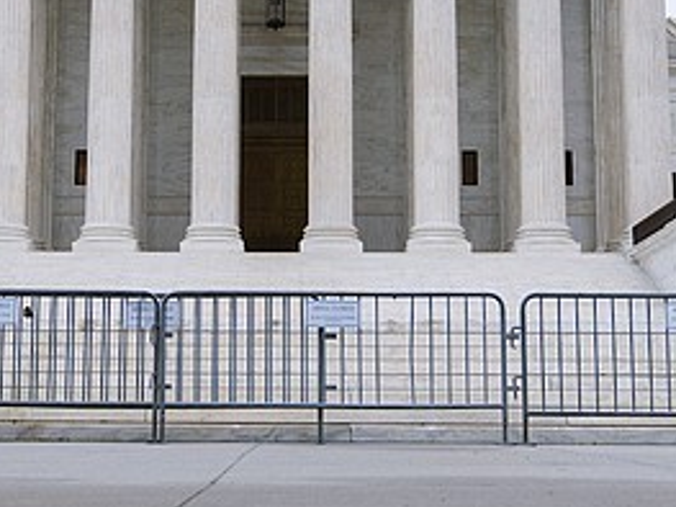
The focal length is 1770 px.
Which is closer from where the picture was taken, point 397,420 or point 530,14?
point 397,420

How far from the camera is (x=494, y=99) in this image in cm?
4656

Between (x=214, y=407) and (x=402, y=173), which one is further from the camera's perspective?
(x=402, y=173)

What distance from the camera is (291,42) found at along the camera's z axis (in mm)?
46885

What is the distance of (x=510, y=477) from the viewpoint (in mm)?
11426

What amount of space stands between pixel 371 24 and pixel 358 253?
34.9ft

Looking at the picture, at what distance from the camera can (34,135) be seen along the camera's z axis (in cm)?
4377

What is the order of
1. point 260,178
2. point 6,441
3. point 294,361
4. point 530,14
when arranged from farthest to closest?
1. point 260,178
2. point 530,14
3. point 294,361
4. point 6,441

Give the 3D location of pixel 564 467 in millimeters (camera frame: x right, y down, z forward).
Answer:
(1621, 1527, 12985)

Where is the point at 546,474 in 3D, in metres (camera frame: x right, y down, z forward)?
(1.35, 1.44, 11.78)

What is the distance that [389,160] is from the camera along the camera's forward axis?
46.6 meters

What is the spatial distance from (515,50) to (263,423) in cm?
2496

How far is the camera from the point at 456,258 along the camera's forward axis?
37788 millimetres

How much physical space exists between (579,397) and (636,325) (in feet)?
10.2

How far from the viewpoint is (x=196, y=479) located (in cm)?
1099

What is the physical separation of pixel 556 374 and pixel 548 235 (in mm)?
18451

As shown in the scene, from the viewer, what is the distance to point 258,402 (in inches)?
748

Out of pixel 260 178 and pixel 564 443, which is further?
pixel 260 178

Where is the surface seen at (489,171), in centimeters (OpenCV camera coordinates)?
(393, -214, 4618)

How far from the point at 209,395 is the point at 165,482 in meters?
9.18

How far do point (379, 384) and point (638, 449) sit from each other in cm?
358

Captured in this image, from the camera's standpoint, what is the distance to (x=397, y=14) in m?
46.9

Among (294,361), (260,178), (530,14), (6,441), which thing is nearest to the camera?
(6,441)
